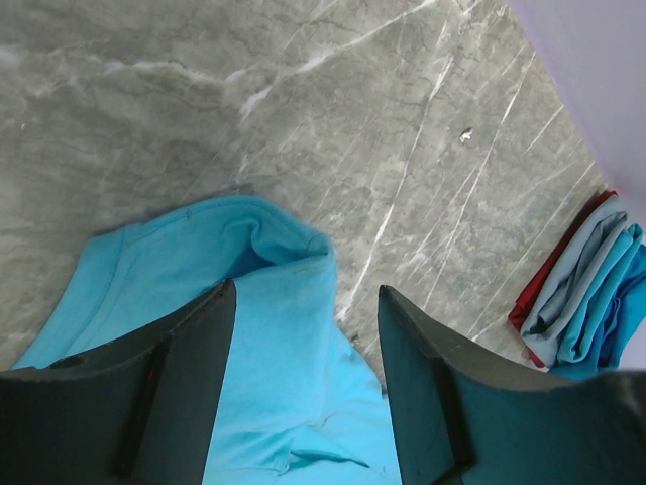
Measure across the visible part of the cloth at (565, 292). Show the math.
Actual size ≈ 23.3 cm
Edge pixels: (534, 352), (616, 196)
Size in pixels = sqrt((616 - 534)^2 + (352 - 196)^2) = 176 px
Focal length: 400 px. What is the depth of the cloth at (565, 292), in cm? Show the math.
Depth = focal length * actual size / size in pixels = 400 * 23.3 / 176 = 53.0 cm
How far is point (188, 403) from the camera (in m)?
0.100
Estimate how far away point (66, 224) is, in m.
0.176
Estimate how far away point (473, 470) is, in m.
0.064
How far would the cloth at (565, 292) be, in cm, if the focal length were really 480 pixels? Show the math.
Depth = focal length * actual size / size in pixels = 480 * 23.3 / 176 = 63.5 cm
